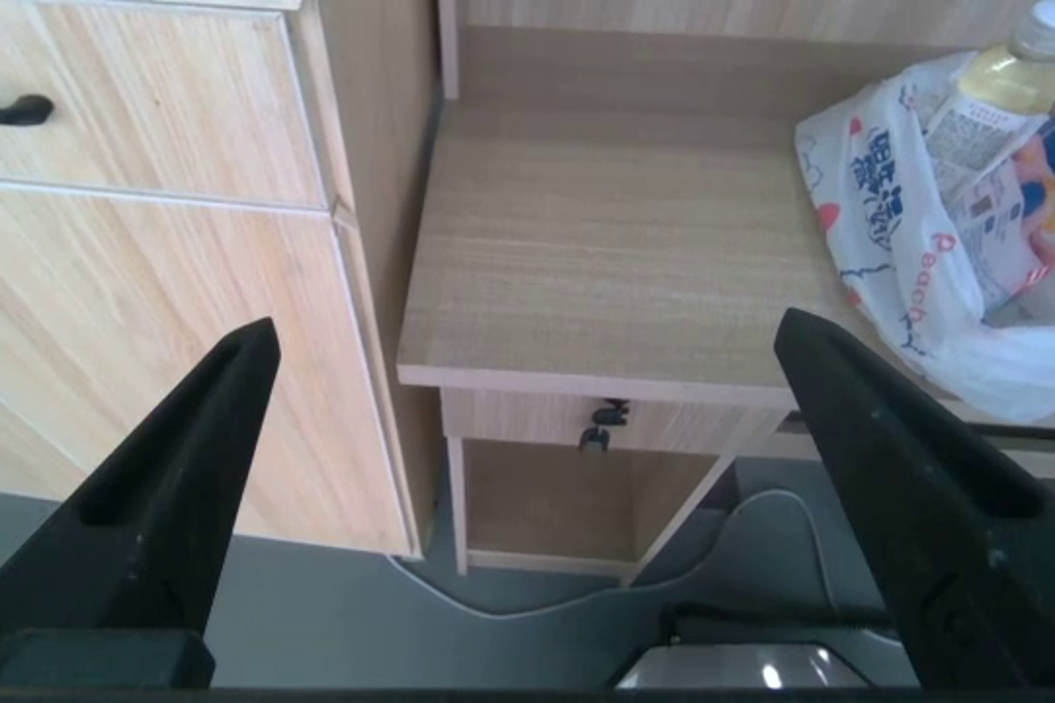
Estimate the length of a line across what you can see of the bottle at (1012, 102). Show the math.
Physical span ≈ 6.8 cm
Endpoints: (973, 59), (1036, 128)
Span in the image = √((1036 − 973)² + (128 − 59)²) = 93 px
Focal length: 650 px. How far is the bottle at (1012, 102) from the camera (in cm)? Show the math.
Depth = focal length × physical span ÷ span in the image = 650 × 6.8 ÷ 93 = 47.5 cm
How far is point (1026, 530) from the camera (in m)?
0.077
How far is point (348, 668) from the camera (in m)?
1.035
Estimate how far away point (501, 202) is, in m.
0.585
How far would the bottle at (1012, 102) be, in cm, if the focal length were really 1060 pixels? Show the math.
Depth = focal length × physical span ÷ span in the image = 1060 × 6.8 ÷ 93 = 77.5 cm
